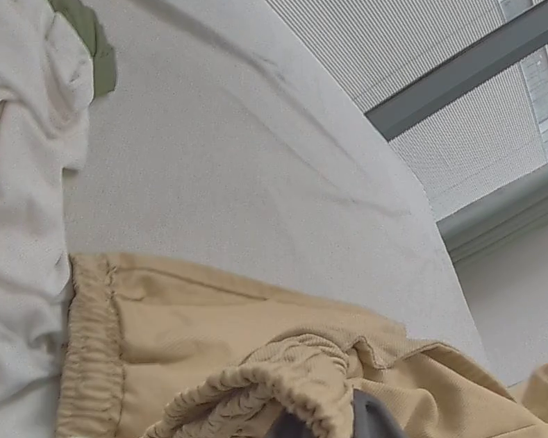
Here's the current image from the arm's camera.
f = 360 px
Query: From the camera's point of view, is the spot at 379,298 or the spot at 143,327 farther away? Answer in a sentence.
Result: Between the spot at 143,327 and the spot at 379,298, the object deeper in the scene is the spot at 379,298.
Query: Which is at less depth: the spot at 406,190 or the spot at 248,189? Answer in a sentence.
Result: The nearer to the camera, of the spot at 406,190 and the spot at 248,189, is the spot at 248,189.
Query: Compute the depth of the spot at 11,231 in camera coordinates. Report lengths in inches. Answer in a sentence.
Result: The spot at 11,231 lies at roughly 6.3 inches from the camera.
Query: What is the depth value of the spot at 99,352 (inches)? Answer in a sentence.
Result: The distance from the camera to the spot at 99,352 is 6.7 inches.
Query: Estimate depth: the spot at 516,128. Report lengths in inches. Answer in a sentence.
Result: The distance from the camera to the spot at 516,128 is 55.1 inches.
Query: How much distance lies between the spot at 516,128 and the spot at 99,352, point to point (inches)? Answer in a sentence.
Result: A straight line from the spot at 516,128 to the spot at 99,352 would be 70.4 inches long.
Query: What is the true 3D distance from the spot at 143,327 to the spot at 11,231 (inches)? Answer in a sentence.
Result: distance from the spot at 143,327 to the spot at 11,231 is roughly 3.5 inches
